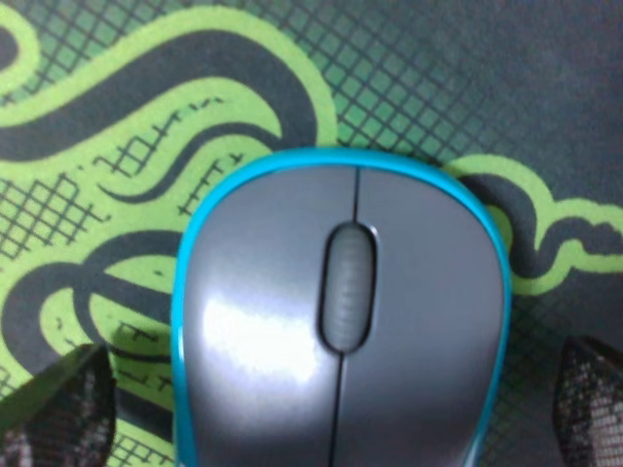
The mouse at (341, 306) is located 0.032 m from the end effector's fingertips.
